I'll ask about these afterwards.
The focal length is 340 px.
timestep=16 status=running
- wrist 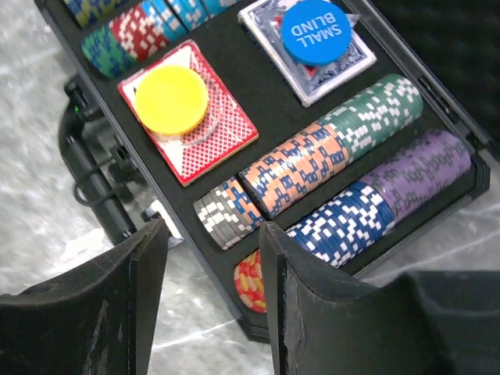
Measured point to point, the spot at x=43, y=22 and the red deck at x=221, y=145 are 0.24 meters apart.
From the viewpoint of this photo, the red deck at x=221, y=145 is 0.24 meters away.
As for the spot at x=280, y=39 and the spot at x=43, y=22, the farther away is the spot at x=43, y=22.
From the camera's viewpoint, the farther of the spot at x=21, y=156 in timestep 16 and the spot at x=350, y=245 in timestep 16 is the spot at x=21, y=156 in timestep 16.
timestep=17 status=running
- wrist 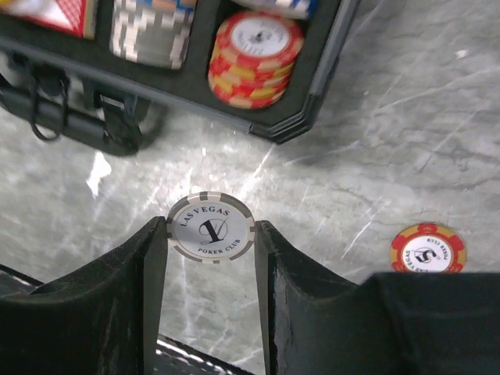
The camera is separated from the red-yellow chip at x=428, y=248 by 0.21 meters.
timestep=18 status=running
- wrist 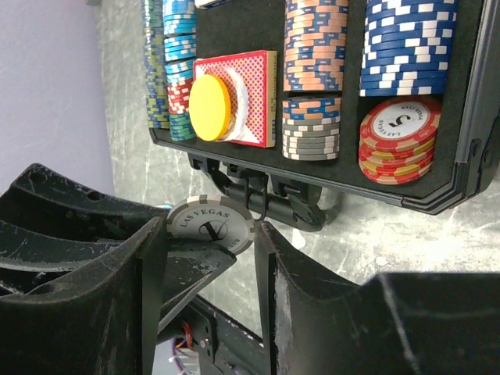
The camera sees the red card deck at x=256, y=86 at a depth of 0.23 meters.
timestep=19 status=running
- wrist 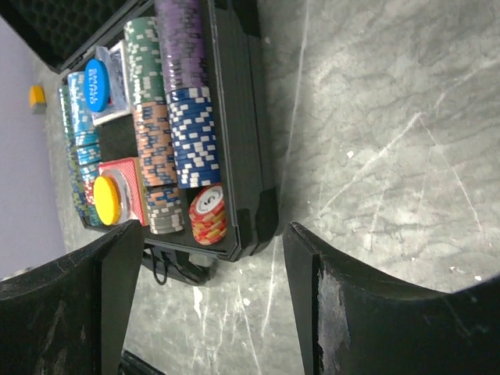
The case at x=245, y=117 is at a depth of 0.24 meters.
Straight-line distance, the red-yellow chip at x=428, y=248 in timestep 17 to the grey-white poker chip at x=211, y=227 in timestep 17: 0.14 meters.
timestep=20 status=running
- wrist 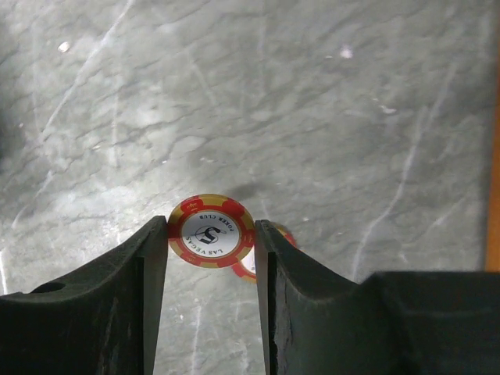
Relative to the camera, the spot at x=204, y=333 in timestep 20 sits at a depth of 0.22 meters.
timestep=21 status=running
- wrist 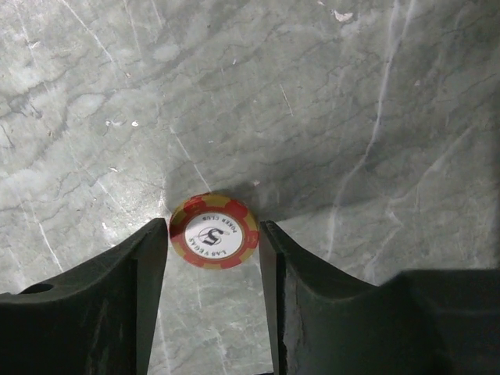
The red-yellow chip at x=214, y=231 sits 0.15 meters from the camera.
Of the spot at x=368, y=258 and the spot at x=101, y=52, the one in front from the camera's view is the spot at x=101, y=52.
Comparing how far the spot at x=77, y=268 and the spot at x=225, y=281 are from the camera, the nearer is the spot at x=77, y=268.
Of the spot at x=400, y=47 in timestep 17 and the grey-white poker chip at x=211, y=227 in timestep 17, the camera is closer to the grey-white poker chip at x=211, y=227 in timestep 17.
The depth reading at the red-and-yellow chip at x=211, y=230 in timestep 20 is 0.14 meters.
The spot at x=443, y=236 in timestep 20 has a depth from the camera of 0.20 meters.
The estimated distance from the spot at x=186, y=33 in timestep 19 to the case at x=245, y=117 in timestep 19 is 0.07 meters.
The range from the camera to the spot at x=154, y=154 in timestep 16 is 0.24 meters.
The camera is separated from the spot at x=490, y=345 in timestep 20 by 0.03 meters.
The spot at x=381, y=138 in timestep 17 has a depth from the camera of 0.20 meters.
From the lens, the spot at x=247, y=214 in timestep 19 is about 0.24 meters away.
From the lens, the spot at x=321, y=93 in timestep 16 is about 0.25 meters away.
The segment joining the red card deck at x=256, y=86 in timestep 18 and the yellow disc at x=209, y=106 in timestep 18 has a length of 0.04 meters.
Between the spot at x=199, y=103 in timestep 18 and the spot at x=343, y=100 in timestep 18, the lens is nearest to the spot at x=343, y=100 in timestep 18.
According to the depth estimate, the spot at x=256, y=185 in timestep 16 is 0.22 meters from the camera.
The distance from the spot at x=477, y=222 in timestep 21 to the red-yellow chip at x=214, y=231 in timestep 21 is 0.12 meters.
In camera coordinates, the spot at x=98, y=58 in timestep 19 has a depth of 0.31 meters.
